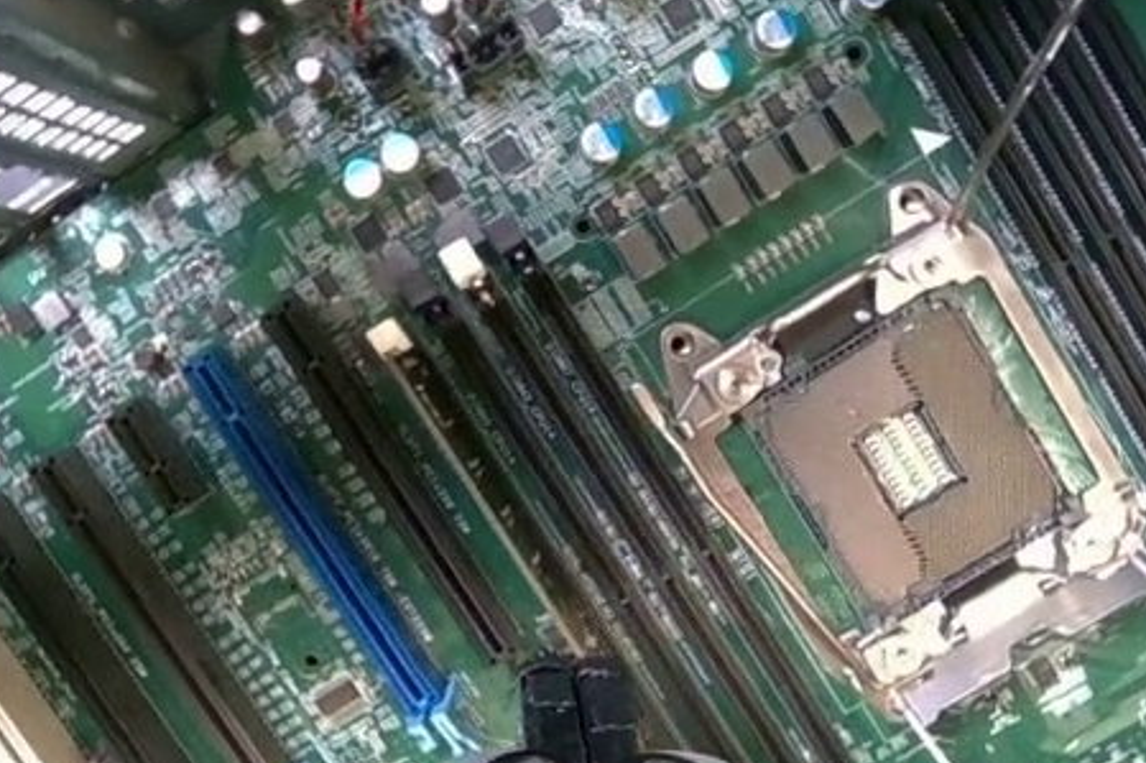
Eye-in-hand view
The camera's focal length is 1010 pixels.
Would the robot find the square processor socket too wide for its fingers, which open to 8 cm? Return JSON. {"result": false}
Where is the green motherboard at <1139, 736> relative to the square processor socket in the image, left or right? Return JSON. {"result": "right"}
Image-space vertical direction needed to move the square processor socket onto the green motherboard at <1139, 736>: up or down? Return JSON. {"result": "down"}
